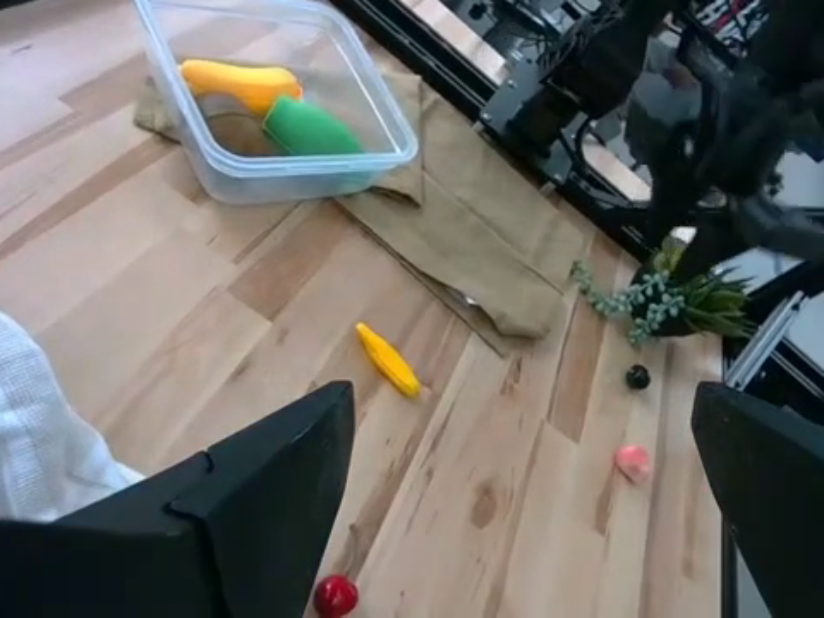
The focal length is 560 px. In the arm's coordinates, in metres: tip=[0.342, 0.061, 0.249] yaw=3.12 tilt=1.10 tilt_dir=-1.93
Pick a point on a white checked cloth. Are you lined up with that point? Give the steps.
White checked cloth: pixel (26, 466)
Going straight down, the gripper lands at: (226, 612)
Offset right in the picture ≈ -0.101 m
Offset up in the picture ≈ 0.035 m
Picture right, in the arm's axes = (cos(yaw), sin(yaw)) = (cos(3.12), sin(3.12)) = (-1.000, 0.022)
Picture up, in the arm's axes = (-sin(yaw), cos(yaw)) = (-0.022, -1.000)
Move = offset right * picture right + offset up * picture up = -0.101 * (-1.000, 0.022) + 0.035 * (-0.022, -1.000) = (0.100, -0.037) m
Goal = tip + move = (0.342, 0.061) + (0.100, -0.037) = (0.442, 0.024) m
Distance to move = sqrt(0.100^2 + (-0.037)^2) = 0.107 m
Lined up (within 0.02 m)? 0.107 >= 0.02, so no
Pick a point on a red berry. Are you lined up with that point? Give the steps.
Red berry: pixel (335, 591)
Going straight down, the gripper lands at: (226, 612)
Offset right in the picture ≈ 0.051 m
Offset up in the picture ≈ 0.012 m
Picture right, in the arm's axes = (cos(yaw), sin(yaw)) = (cos(3.12), sin(3.12)) = (-1.000, 0.022)
Picture up, in the arm's axes = (-sin(yaw), cos(yaw)) = (-0.022, -1.000)
Move = offset right * picture right + offset up * picture up = 0.051 * (-1.000, 0.022) + 0.012 * (-0.022, -1.000) = (-0.051, -0.011) m
Goal = tip + move = (0.342, 0.061) + (-0.051, -0.011) = (0.291, 0.050) m
Distance to move = sqrt((-0.051)^2 + (-0.011)^2) = 0.052 m
Lined up (within 0.02 m)? 0.052 >= 0.02, so no
